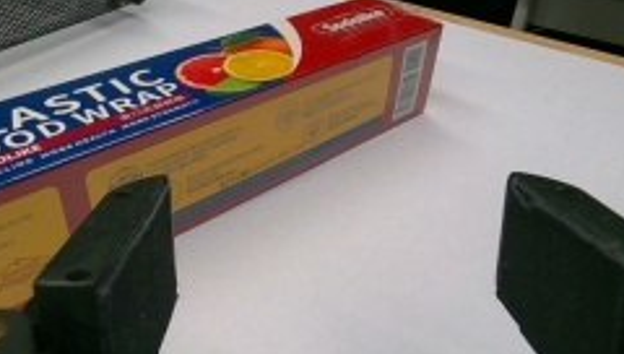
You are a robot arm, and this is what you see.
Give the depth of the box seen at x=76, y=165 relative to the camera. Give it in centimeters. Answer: around 17.9 cm
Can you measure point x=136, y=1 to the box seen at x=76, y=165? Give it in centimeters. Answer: around 26.5 cm
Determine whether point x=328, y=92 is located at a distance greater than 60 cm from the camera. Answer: no
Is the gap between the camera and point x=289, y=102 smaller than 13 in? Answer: yes
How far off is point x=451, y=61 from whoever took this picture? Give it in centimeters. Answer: around 38.9 cm
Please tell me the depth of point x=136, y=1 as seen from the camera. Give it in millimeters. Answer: around 407 mm
